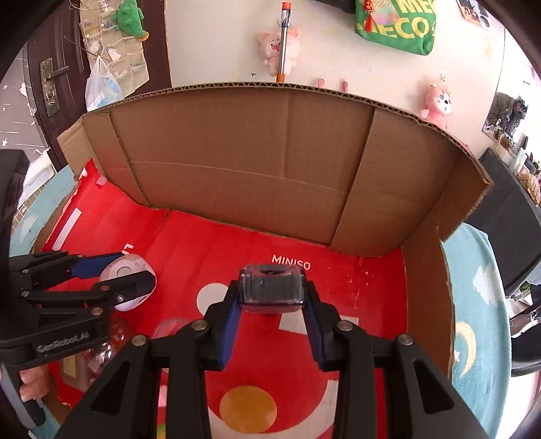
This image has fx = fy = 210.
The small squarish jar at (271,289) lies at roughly 4.1 in from the camera.
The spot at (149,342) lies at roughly 2.5 in from the camera.
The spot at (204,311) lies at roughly 6.1 in from the camera.
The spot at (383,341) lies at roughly 2.7 in from the camera.
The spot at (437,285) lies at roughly 4.0 in from the camera.
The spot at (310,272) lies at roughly 7.1 in from the camera.
